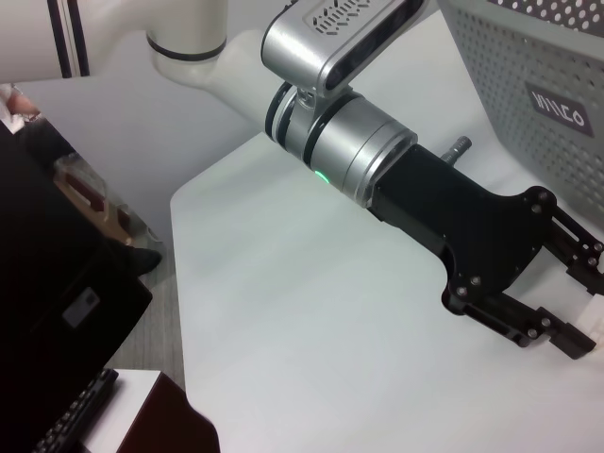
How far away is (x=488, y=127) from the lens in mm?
508

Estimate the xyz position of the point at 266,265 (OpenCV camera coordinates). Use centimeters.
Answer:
(-4.0, 3.4, 54.4)

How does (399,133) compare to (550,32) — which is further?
(399,133)

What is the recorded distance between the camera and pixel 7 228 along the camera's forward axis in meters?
0.672

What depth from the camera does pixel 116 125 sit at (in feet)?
2.530

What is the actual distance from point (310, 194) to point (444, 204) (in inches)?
11.05

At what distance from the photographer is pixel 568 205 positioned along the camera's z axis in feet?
1.272

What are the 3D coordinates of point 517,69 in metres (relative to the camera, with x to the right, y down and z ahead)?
(0.119, -0.091, 0.328)

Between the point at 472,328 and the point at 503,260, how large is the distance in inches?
3.15

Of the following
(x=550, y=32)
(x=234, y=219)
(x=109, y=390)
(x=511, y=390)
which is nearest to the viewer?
(x=550, y=32)

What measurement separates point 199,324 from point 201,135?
347 mm

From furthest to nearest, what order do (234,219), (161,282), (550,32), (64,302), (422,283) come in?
(161,282) → (64,302) → (234,219) → (422,283) → (550,32)

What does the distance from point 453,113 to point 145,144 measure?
435 millimetres

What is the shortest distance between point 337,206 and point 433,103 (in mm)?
151

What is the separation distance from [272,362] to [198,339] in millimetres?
103

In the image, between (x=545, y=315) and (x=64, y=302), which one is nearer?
(x=545, y=315)

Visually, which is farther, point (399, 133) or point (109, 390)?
point (109, 390)

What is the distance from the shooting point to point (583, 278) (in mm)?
332

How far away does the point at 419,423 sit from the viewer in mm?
343

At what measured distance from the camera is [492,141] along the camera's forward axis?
49.2 cm

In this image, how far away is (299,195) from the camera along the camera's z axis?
0.600 m

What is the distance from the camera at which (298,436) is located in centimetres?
38.4

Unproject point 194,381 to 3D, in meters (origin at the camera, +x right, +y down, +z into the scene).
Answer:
(-0.095, 0.128, 0.483)
